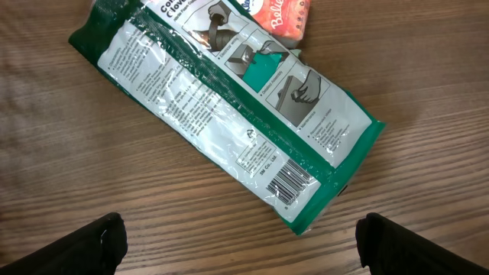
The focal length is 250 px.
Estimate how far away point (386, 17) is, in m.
0.294
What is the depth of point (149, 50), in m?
0.216
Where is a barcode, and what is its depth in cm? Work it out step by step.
Position in the image: (291, 180)
Endpoints: (278, 197), (301, 168)
Apparent size = sqrt((301 - 278)^2 + (197 - 168)^2) = 37 px
Actual size: about 3.5 cm
Depth = focal length * actual size / apparent size = 250 * 3.5 / 37 = 23.6 cm
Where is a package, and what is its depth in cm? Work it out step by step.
Position in the image: (284, 130)
Endpoints: (184, 137), (269, 34)
Apparent size = sqrt((269 - 184)^2 + (137 - 34)^2) = 134 px
Actual size: about 12.2 cm
Depth = focal length * actual size / apparent size = 250 * 12.2 / 134 = 22.8 cm
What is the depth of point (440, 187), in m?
0.292
